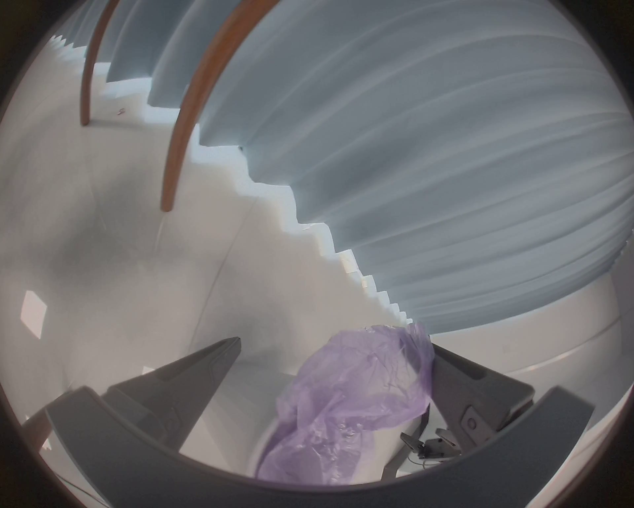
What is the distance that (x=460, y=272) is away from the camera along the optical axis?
2.228 ft

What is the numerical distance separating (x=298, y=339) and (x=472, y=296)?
1.114m

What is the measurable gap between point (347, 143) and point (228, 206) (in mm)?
345

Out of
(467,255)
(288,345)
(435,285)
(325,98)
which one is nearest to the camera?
(325,98)

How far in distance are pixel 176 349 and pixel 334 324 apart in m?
0.496

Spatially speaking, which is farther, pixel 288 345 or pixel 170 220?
pixel 288 345

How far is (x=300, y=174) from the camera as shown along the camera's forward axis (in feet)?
1.604

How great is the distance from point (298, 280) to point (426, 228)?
498mm

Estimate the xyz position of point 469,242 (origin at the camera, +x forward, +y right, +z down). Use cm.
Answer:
(51.4, 57.8, -4.6)

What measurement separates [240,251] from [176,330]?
0.737 ft

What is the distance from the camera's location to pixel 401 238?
2.073ft

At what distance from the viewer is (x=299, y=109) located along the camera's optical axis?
300mm

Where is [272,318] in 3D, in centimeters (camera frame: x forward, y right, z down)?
(42.1, -11.3, 16.5)

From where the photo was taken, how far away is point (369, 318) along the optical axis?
825mm

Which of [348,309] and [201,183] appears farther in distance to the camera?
[348,309]

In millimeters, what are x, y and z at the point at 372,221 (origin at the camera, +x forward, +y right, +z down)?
(570, 193, -115)

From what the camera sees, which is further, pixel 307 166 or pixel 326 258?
pixel 326 258

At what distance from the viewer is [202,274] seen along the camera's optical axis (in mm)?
314

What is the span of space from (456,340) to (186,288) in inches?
92.63

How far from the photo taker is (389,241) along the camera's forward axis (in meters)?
0.661

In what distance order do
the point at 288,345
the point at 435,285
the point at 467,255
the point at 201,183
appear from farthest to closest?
the point at 435,285 → the point at 467,255 → the point at 288,345 → the point at 201,183

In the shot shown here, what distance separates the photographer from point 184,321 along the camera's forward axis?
0.261 m

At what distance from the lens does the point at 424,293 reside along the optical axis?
3.037ft
